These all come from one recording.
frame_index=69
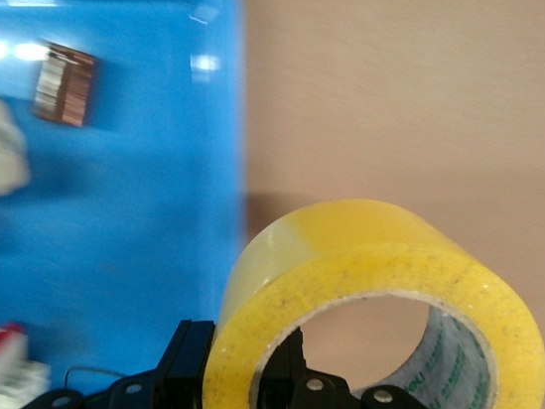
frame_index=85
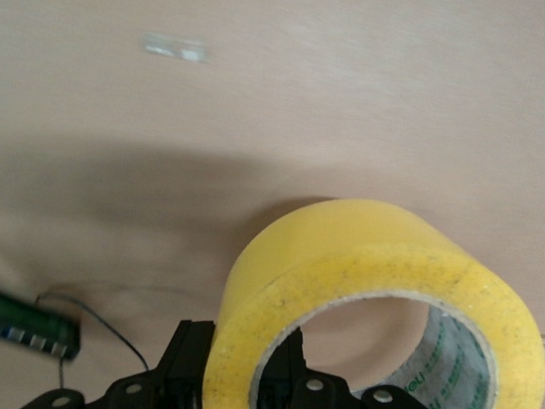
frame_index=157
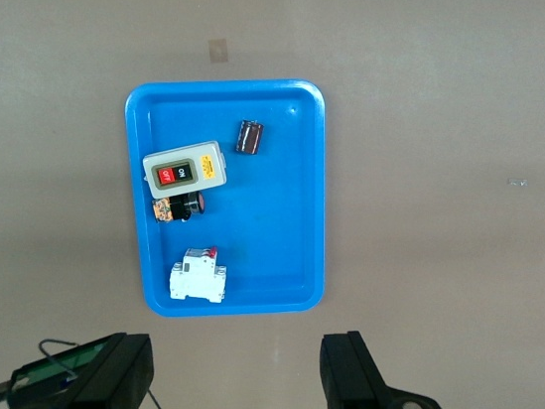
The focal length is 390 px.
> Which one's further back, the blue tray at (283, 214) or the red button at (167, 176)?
the blue tray
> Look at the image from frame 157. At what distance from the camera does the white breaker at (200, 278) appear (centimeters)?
54.4 centimeters
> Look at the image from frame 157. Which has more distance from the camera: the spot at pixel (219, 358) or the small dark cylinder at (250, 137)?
the spot at pixel (219, 358)
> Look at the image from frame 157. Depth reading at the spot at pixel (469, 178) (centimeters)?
57.5 centimeters
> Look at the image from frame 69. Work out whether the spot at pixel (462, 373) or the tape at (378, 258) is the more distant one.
the spot at pixel (462, 373)
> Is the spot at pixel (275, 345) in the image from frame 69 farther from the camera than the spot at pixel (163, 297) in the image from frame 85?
no
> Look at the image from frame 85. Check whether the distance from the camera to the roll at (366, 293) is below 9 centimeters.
no
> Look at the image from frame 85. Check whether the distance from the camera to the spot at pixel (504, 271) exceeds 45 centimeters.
no
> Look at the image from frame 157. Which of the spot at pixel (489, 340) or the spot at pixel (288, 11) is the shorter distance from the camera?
the spot at pixel (288, 11)
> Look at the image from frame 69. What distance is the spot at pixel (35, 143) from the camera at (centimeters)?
23.8 centimeters
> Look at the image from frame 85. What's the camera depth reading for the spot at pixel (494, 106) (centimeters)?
17.9 centimeters
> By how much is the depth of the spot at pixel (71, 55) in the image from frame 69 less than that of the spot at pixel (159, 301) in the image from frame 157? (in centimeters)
34.2 centimeters
